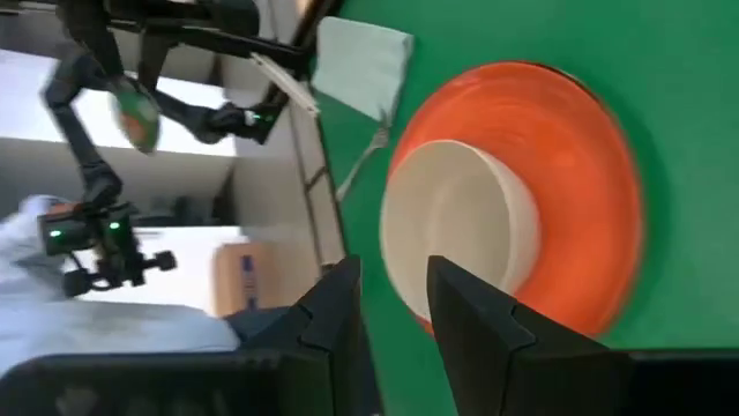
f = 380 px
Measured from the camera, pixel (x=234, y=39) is 63.3 centimetres away.
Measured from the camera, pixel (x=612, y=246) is 25.6 centimetres away.
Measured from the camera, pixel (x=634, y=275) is 24.1 centimetres away.
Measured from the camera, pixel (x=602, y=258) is 26.4 centimetres away.
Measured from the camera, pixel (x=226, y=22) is 30.0 centimetres away.
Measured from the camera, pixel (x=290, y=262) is 272.8 centimetres away.
